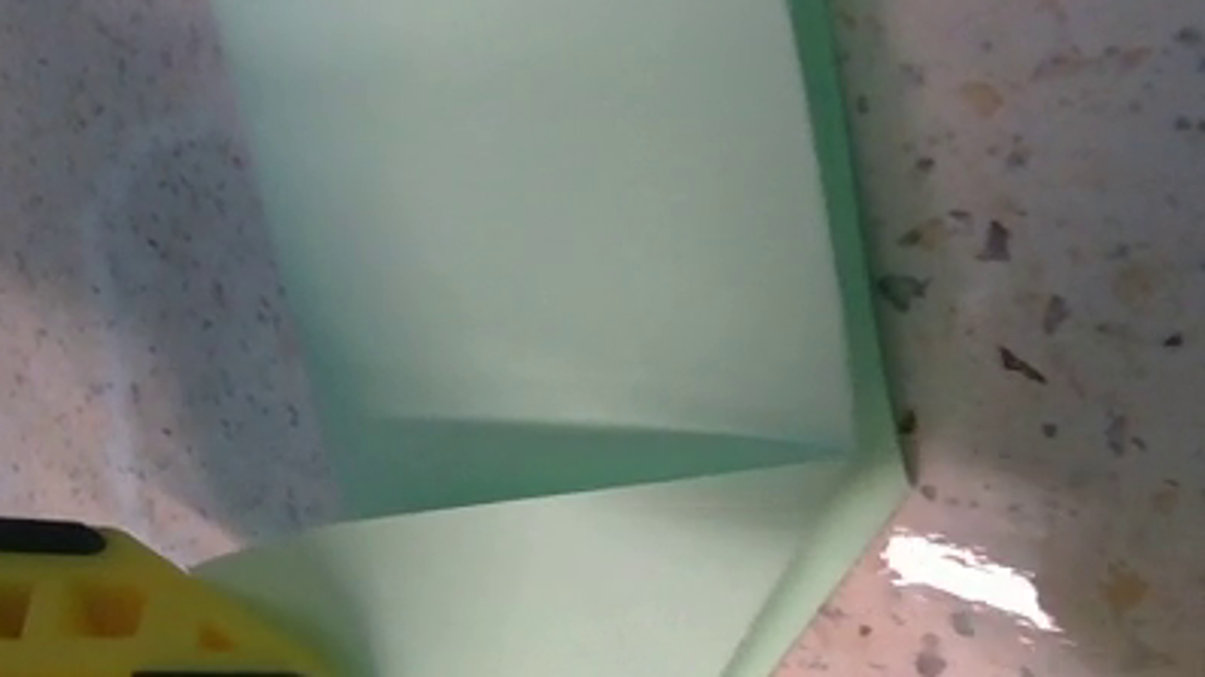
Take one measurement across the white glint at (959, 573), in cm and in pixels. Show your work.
Actual size: about 1.4 cm
Opposite edges: (884, 550), (1035, 598)
Size in pixels = sqrt((1035 - 884)^2 + (598 - 550)^2) = 158 px
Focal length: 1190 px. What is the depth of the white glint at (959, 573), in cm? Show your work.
Depth = focal length * actual size / size in pixels = 1190 * 1.4 / 158 = 10.5 cm
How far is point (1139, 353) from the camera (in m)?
0.09
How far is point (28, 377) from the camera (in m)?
0.27
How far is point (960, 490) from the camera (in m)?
0.10
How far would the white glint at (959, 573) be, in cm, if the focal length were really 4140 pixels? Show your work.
Depth = focal length * actual size / size in pixels = 4140 * 1.4 / 158 = 36.7 cm
